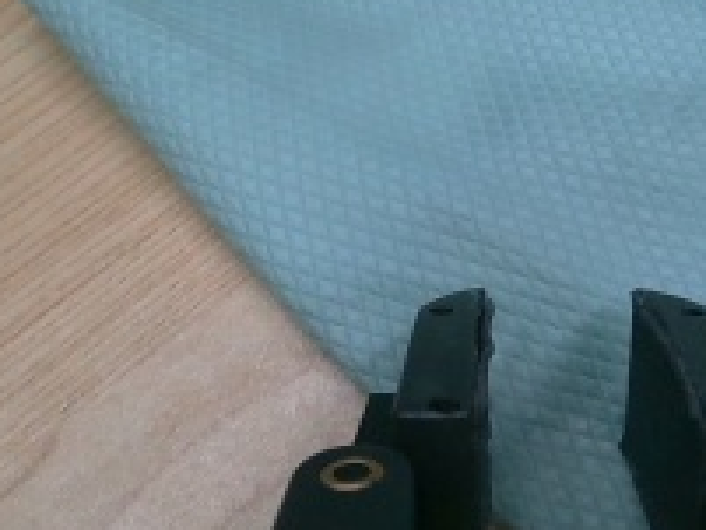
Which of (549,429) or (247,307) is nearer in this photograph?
(549,429)

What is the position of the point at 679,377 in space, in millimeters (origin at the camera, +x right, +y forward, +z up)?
(33, 72, -11)

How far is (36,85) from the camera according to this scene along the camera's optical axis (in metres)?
0.157

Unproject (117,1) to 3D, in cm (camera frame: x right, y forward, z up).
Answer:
(-3.8, 13.6, 4.3)

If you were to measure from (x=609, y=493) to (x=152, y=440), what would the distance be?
70 mm

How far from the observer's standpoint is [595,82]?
0.121 meters

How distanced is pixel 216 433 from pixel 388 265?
0.039 meters

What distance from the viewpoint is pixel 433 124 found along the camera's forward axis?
0.122 metres

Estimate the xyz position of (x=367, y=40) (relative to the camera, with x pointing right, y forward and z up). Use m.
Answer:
(0.003, 0.145, 0.041)

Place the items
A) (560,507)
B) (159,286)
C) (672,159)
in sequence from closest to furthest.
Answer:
(560,507)
(672,159)
(159,286)

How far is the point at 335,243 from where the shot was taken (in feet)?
0.357

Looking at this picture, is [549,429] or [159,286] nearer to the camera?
[549,429]

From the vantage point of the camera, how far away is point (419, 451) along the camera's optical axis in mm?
71

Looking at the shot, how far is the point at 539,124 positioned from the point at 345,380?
0.050 metres

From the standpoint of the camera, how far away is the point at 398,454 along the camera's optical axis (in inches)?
2.76

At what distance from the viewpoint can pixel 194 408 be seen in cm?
12.3

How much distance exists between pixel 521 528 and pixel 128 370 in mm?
69

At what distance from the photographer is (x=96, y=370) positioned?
0.129 m

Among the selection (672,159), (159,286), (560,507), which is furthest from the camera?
(159,286)

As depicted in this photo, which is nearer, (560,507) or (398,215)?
(560,507)

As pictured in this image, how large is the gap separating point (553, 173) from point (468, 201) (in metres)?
0.014

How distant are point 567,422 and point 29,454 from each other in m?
0.083

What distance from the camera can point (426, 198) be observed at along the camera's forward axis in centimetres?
11.2
